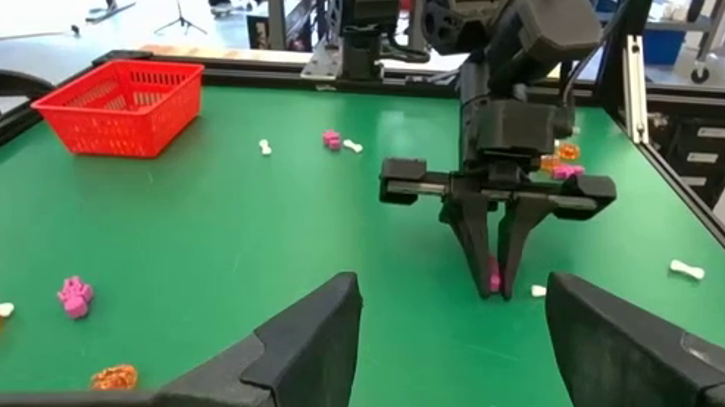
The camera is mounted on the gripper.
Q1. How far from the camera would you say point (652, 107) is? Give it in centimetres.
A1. 65.8 cm

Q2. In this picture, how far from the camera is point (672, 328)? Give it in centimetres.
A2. 7.1 cm

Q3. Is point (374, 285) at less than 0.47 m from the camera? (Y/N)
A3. Y

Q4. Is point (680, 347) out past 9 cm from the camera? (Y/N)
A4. N

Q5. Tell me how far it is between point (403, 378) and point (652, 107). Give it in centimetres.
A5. 60.0 cm

